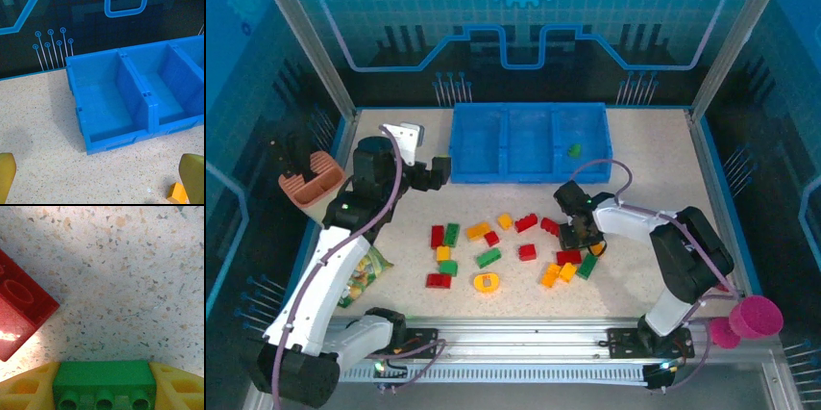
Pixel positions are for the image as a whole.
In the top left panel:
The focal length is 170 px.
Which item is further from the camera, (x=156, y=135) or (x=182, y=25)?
(x=182, y=25)

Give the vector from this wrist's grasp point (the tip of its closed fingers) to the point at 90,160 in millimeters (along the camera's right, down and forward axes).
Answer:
(-24, 101, 289)

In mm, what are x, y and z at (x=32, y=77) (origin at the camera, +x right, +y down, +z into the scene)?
(-230, -81, 538)

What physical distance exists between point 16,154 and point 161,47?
48.0 centimetres

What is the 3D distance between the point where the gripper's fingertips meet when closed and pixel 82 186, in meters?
0.296

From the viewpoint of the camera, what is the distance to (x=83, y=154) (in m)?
0.391

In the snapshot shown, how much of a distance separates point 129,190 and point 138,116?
16.2cm

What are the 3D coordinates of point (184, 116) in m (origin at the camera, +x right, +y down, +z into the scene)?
(0.222, 0.040, 0.457)

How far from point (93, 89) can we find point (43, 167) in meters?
0.257

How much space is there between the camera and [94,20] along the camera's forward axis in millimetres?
493

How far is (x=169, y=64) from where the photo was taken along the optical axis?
0.491 m

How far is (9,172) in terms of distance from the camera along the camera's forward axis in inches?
3.42

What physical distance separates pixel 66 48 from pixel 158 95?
1.076 ft

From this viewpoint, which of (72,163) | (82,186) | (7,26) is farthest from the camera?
(7,26)

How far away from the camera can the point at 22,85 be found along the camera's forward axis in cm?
51.6

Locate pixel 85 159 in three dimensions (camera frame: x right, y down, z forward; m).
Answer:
(-0.038, 0.134, 0.382)

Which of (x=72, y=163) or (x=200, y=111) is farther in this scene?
(x=200, y=111)

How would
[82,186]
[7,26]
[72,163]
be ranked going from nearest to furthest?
1. [82,186]
2. [72,163]
3. [7,26]

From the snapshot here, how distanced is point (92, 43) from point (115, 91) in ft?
0.605

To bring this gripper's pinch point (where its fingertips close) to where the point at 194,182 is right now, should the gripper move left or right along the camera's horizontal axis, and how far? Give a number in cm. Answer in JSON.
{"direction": "right", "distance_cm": 4.8}

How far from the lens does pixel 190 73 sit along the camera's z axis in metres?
0.421

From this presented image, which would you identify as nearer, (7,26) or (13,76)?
(7,26)

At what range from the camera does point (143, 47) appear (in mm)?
467

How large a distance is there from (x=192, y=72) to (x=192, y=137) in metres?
0.162

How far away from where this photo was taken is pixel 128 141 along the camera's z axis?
374 millimetres

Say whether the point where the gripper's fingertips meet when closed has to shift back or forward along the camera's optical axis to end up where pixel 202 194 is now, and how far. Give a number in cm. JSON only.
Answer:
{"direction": "back", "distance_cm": 1.7}

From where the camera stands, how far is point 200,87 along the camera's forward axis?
0.398 m
